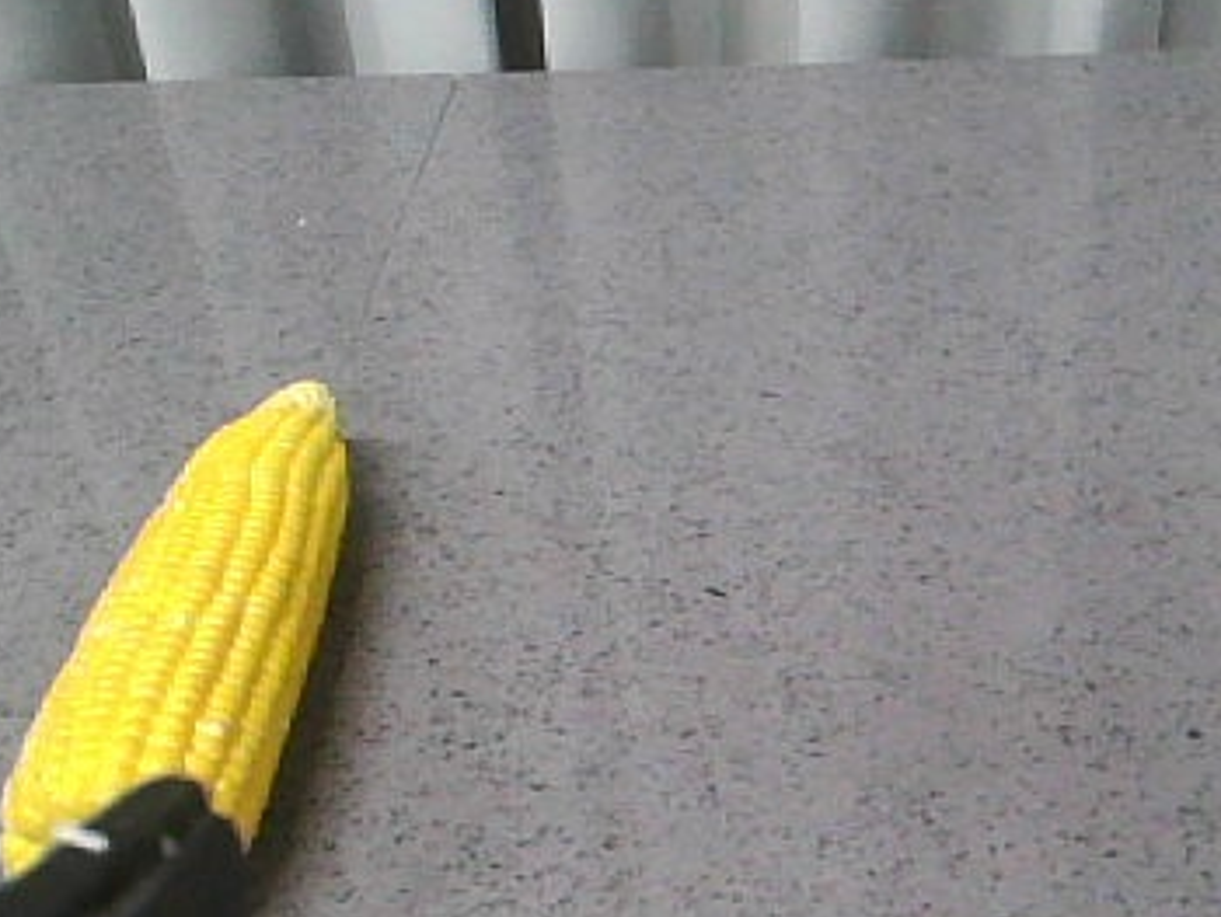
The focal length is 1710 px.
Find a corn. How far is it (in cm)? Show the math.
Position in the image: (179, 681)
Edge pixels: (100, 604), (302, 680)
Apparent size = √((302 − 100)² + (680 − 604)²) = 216 px
Physical size ≈ 4.6 cm
Distance = focal length × physical size ÷ apparent size = 1710 × 4.6 ÷ 216 = 36.4 cm
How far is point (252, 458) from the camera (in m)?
0.433
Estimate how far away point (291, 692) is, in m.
0.386
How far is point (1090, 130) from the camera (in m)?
0.678
